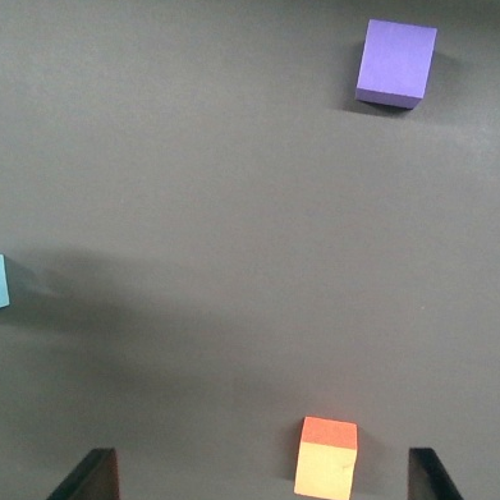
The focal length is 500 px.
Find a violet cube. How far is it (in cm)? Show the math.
Location: (398, 53)
Opposite edges: (362, 57), (428, 70)
Span in pixels = √((428 - 362)² + (70 - 57)²) = 67 px
Physical span ≈ 6.0 cm
Depth = focal length · physical span / span in pixels = 500 · 6.0 / 67 = 44.8 cm
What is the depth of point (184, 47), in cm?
51.4
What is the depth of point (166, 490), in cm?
60.8
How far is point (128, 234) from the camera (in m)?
0.556
